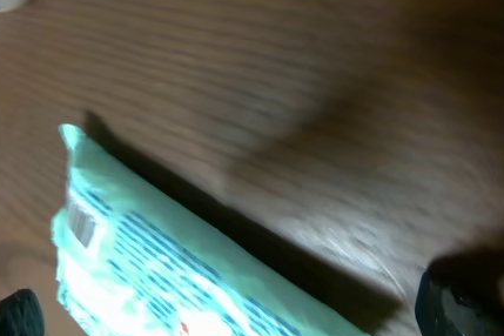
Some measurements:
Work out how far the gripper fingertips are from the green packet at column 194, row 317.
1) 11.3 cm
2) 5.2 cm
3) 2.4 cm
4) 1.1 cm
3
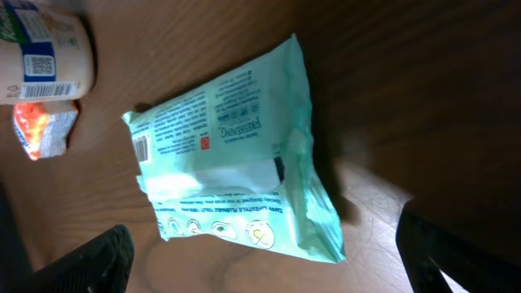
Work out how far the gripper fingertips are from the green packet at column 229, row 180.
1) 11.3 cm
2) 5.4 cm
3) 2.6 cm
3
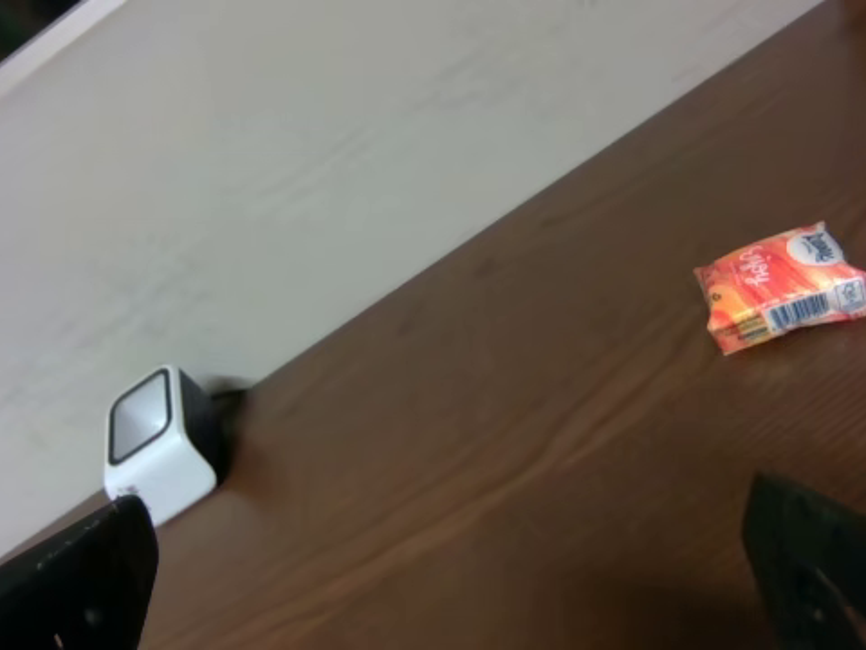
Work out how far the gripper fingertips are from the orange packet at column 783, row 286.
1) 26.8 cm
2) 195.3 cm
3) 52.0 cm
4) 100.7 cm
1
